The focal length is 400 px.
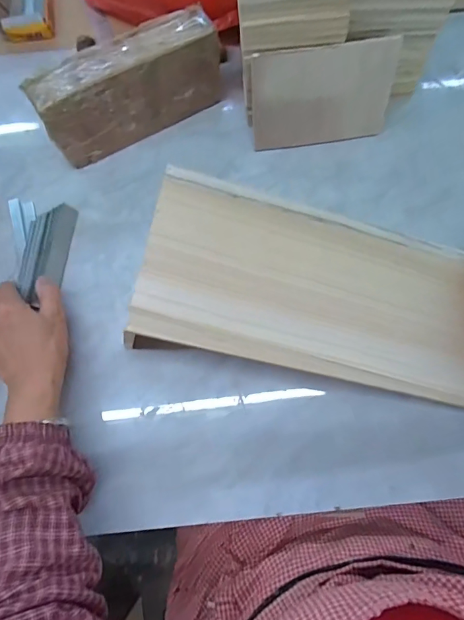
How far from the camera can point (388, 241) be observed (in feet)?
1.269

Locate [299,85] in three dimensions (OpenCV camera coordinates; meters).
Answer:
(0.074, -0.248, 0.441)

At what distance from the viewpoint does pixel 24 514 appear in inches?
11.25

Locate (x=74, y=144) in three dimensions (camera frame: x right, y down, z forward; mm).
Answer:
(-178, -188, 453)

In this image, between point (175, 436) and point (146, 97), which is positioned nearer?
point (175, 436)

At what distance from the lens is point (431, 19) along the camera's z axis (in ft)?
1.298

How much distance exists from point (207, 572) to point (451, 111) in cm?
60.0

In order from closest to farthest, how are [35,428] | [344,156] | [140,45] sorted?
[35,428] < [140,45] < [344,156]

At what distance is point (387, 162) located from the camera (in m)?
0.481

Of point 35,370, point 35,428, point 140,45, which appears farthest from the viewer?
point 140,45

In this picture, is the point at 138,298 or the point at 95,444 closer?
the point at 138,298

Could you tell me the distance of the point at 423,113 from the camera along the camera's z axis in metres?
0.490

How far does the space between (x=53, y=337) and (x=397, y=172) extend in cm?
42.7

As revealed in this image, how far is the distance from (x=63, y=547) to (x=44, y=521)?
0.074 feet

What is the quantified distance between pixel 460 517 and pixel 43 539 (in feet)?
1.317

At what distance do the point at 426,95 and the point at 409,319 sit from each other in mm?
313

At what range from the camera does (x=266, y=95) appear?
44.6 centimetres

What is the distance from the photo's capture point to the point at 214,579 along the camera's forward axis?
0.407 m

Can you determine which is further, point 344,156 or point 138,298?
point 344,156

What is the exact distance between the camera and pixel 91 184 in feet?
1.587

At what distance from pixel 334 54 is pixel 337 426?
38.5cm

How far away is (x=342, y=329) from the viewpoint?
1.193ft

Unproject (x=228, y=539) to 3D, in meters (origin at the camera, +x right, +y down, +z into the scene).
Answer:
(-0.004, 0.239, 0.416)
